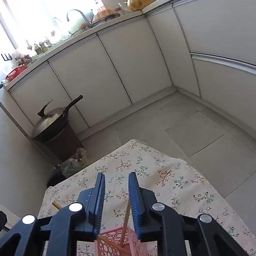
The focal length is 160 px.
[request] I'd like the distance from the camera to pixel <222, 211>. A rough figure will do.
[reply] The estimated depth of pixel <222, 211> from the camera is 11 in.
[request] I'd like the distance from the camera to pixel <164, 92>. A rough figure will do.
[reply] The estimated depth of pixel <164, 92> from the camera is 52 in.
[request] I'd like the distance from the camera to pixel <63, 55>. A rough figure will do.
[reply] The estimated depth of pixel <63, 55> from the camera is 38 in.
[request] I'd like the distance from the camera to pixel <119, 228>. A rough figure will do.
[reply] The estimated depth of pixel <119, 228> from the camera is 10 in.
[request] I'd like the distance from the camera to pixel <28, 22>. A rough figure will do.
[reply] The estimated depth of pixel <28, 22> from the camera is 46 in.
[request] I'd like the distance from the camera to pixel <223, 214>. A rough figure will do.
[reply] The estimated depth of pixel <223, 214> from the camera is 10 in.
